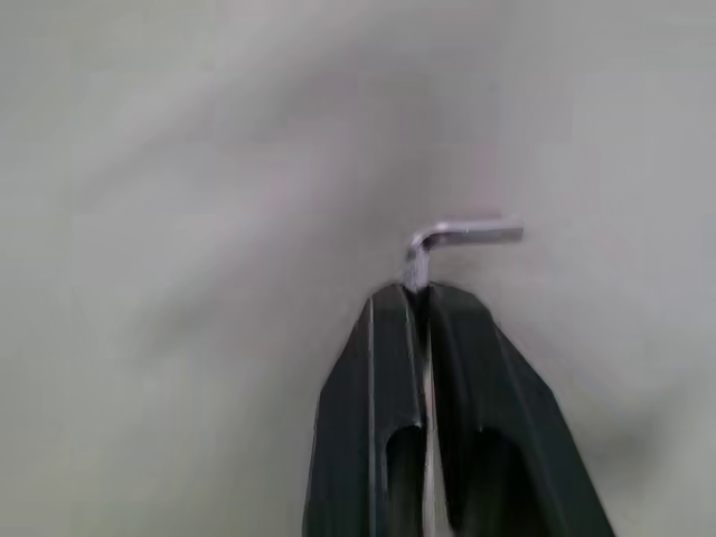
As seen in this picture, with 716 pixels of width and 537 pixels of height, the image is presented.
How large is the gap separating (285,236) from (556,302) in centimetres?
6.9

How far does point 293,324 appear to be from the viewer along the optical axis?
0.109 metres

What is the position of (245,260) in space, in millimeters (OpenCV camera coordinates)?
(-28, -2, 115)

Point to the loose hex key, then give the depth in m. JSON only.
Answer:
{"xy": [459, 234], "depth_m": 0.100}

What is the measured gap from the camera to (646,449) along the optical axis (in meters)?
0.096

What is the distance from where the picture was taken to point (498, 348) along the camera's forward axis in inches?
2.67

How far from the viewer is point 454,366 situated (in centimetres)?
6.7

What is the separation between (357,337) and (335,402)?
0.042 ft

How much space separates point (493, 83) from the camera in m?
0.129

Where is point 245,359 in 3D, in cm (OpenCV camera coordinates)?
(-2.6, 2.2, 10.7)

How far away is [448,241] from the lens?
9.9cm

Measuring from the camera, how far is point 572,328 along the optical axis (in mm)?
103

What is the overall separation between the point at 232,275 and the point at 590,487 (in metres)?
0.088

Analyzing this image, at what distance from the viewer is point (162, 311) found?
111 mm
